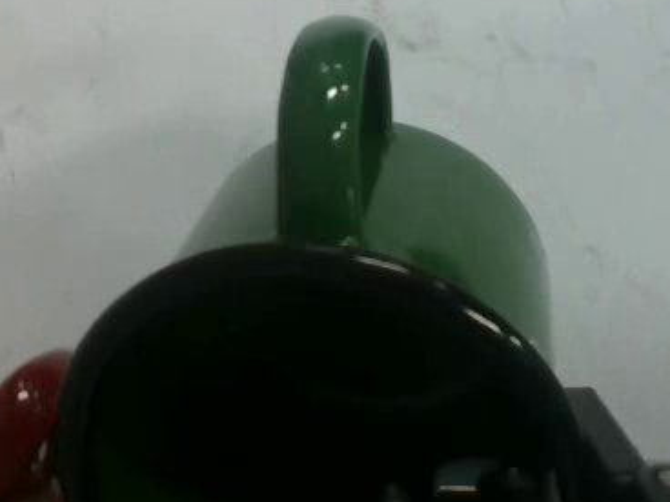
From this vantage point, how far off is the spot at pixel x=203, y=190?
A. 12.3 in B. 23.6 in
A

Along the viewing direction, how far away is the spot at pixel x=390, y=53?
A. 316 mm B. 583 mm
A

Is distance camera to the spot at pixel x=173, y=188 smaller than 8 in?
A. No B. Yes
A

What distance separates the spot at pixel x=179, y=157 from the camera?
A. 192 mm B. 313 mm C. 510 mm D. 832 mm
B

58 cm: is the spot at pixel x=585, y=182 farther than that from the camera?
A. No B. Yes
A

